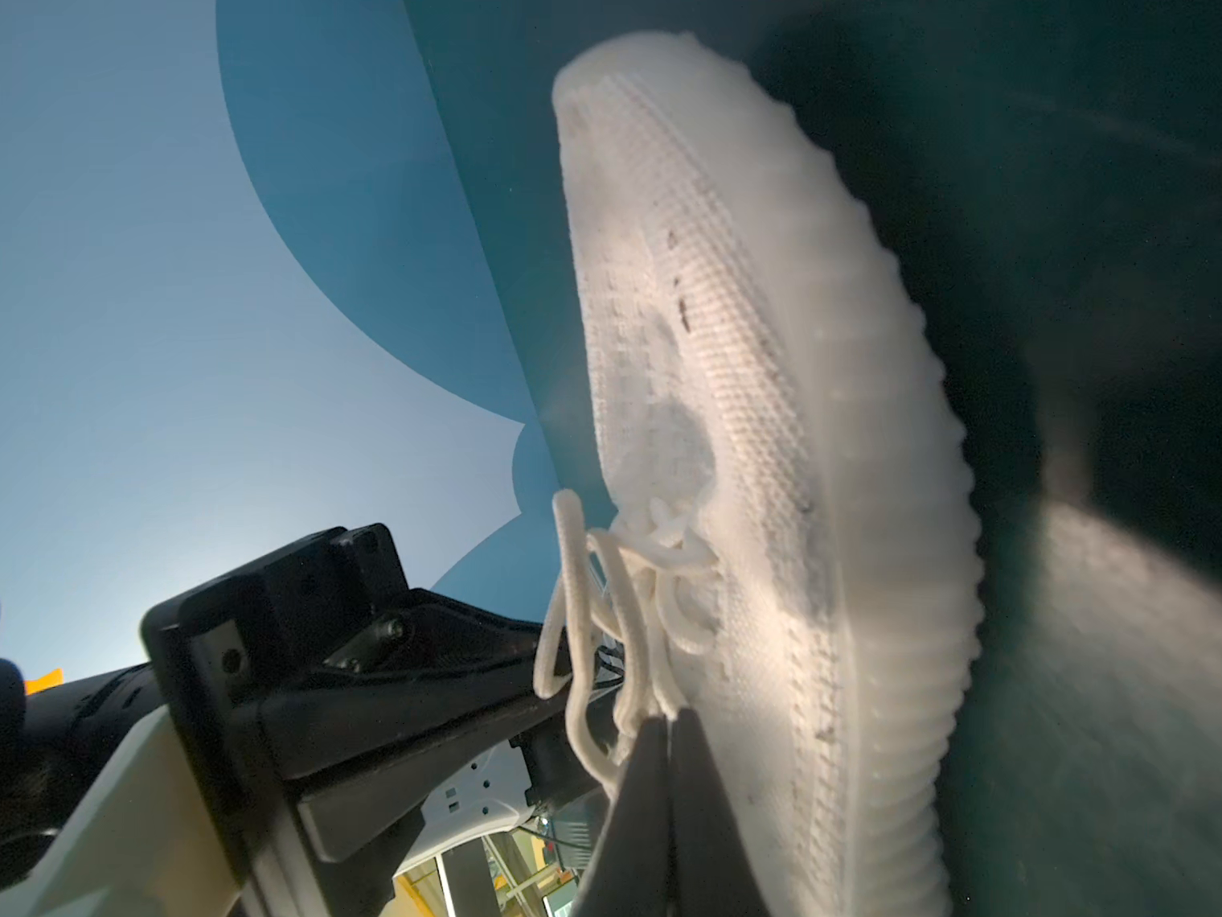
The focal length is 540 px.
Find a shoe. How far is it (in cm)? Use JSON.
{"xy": [786, 553], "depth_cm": 9.0}
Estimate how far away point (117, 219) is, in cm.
52.1
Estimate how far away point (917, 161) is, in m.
0.076
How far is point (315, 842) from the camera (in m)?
0.137
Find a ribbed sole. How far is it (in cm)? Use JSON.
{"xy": [845, 318], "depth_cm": 7.8}
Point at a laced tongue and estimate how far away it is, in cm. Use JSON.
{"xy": [631, 610], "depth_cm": 11.3}
